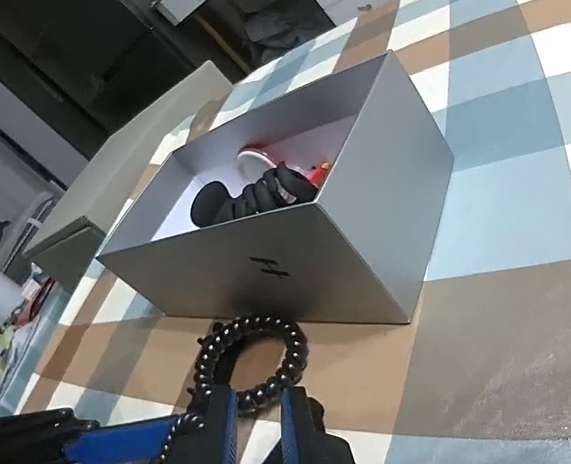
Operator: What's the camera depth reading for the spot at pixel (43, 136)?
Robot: Roughly 276.2 centimetres.
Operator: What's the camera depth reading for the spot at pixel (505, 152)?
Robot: Roughly 18.4 centimetres.
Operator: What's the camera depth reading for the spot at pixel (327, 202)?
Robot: Roughly 12.9 centimetres.
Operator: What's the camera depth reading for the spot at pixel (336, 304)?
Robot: Roughly 16.8 centimetres.
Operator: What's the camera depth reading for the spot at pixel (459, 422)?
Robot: Roughly 11.8 centimetres.
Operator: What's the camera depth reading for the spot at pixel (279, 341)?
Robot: Roughly 19.6 centimetres.
